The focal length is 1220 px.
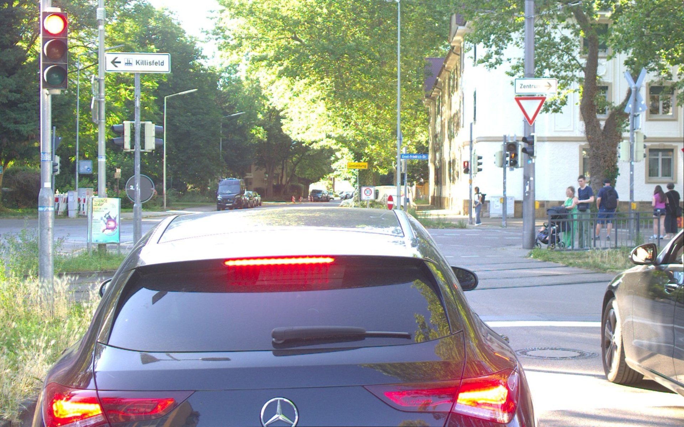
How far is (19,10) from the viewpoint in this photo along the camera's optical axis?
6132 centimetres

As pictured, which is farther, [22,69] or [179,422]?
[22,69]

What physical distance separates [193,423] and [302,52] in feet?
194

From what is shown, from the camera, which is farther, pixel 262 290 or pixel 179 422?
pixel 262 290

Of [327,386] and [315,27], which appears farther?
[315,27]

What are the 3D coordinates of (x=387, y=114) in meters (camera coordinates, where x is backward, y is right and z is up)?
(-67.14, 2.62, 5.18)

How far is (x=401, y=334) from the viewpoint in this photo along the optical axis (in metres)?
3.83

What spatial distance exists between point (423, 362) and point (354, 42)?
59961 millimetres

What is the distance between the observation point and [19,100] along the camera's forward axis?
58.2m

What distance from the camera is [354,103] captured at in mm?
63144

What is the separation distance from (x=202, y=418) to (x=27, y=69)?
60.7 meters

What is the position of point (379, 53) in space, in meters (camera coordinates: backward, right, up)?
(-61.77, 1.99, 7.85)

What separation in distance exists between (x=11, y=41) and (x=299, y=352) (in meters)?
61.5

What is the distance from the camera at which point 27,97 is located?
61438 mm

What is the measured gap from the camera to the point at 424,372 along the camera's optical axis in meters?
3.68

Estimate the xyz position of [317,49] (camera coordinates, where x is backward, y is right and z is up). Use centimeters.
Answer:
(-6237, -111, 813)

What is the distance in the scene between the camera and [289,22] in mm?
67498

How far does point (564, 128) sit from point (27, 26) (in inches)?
1108

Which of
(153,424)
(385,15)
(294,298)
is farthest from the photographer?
(385,15)

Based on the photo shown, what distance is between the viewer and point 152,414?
3.62m

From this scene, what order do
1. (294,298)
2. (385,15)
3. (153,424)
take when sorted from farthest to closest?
(385,15)
(294,298)
(153,424)

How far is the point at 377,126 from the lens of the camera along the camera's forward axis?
64278 mm

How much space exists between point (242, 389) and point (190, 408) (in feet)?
0.78
